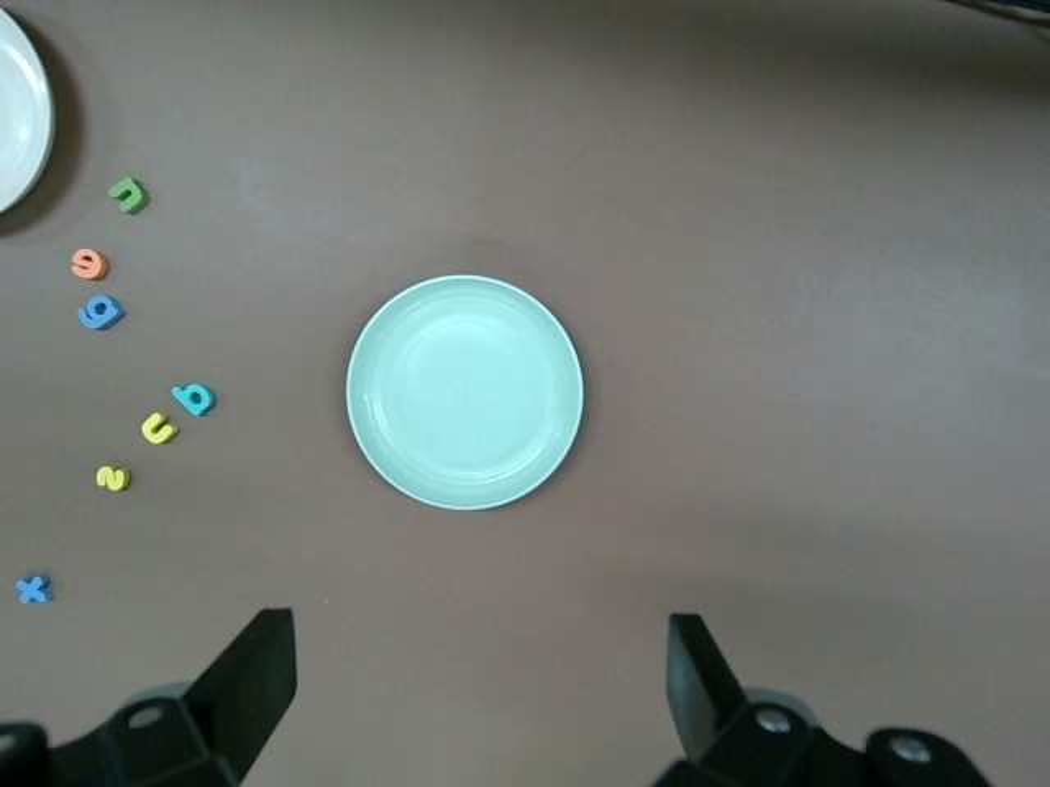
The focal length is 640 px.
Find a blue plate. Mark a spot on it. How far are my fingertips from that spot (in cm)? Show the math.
Where the fingertips would meet: at (487, 627), depth ~ 16.4 cm
Blue plate: at (465, 381), depth ~ 55.0 cm
Forward = object depth - fingertip depth = 55.0 - 16.4 = 38.6 cm
Right of the fingertips ~ -4.5 cm
Down from the fingertips ~ -7.3 cm
Distance = sqrt(forward**2 + right**2 + down**2) = sqrt(38.6**2 + (-4.5)**2 + (-7.3)**2) = 39.5 cm
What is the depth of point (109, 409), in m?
0.569
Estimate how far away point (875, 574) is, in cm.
56.4
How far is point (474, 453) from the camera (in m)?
0.555
